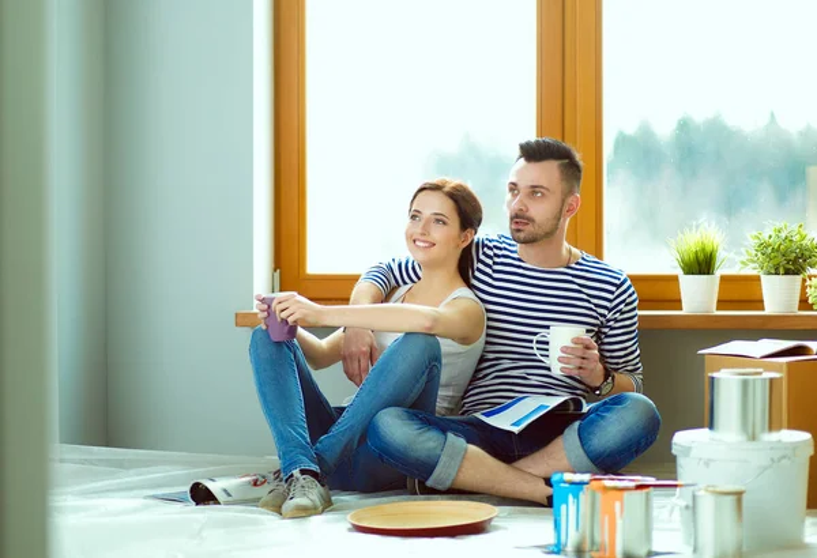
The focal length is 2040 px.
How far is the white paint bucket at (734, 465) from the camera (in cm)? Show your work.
Edges: (671, 451), (813, 451)
Actual size ~ 25.6 cm
Apparent size = 813 - 671 = 142 px
Depth = focal length * actual size / apparent size = 2040 * 25.6 / 142 = 367.8 cm
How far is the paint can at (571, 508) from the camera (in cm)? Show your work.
Edges: (571, 473), (571, 554)
Actual size ~ 14.4 cm
Apparent size = 554 - 473 = 81 px
Depth = focal length * actual size / apparent size = 2040 * 14.4 / 81 = 362.7 cm
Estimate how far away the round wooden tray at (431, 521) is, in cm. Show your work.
Edges: (348, 516), (495, 516)
Actual size ~ 27.9 cm
Apparent size = 495 - 348 = 147 px
Depth = focal length * actual size / apparent size = 2040 * 27.9 / 147 = 387.2 cm
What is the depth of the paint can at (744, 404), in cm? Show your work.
Edges: (708, 377), (781, 377)
Actual size ~ 13.0 cm
Apparent size = 781 - 708 = 73 px
Depth = focal length * actual size / apparent size = 2040 * 13.0 / 73 = 363.3 cm
